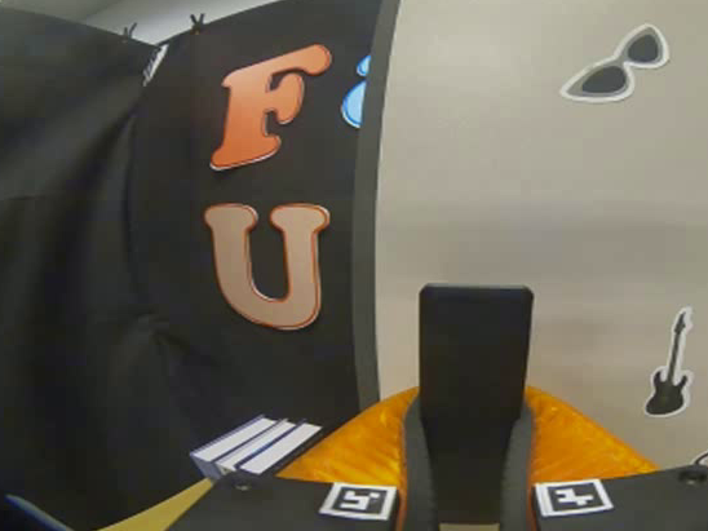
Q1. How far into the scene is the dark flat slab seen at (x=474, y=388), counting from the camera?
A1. About 0.11 m

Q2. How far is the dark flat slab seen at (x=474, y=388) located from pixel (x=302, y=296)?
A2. About 0.67 m

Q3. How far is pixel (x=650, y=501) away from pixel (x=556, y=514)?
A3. About 0.02 m

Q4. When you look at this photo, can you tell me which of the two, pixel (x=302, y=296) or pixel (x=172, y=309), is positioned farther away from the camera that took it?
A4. Pixel (x=172, y=309)

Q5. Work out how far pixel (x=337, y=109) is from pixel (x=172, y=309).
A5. About 0.62 m

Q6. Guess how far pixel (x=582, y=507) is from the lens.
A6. About 0.06 m

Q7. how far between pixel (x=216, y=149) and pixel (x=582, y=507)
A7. About 0.98 m

